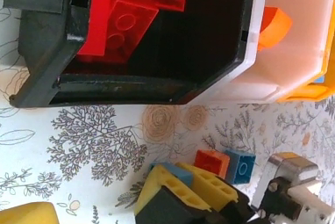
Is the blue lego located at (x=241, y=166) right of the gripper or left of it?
right
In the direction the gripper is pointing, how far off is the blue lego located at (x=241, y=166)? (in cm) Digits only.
22.0
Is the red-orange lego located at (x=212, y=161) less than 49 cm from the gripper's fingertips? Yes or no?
yes
